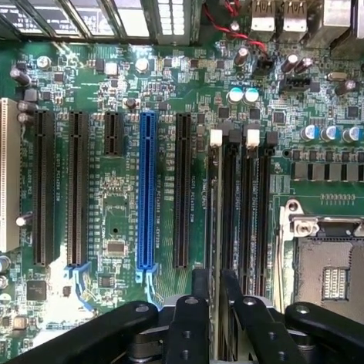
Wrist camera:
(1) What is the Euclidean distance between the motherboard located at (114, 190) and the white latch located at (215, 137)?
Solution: Approx. 68 mm
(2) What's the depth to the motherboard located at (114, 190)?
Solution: Approx. 184 mm
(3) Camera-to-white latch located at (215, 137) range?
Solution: Approx. 166 mm
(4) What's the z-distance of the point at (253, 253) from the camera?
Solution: Approx. 181 mm
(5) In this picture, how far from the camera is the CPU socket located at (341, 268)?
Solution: Approx. 181 mm
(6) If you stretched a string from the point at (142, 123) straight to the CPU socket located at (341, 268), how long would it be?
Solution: Approx. 149 mm
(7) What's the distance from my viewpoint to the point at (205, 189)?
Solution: Approx. 183 mm
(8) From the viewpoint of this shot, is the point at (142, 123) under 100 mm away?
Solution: Nope
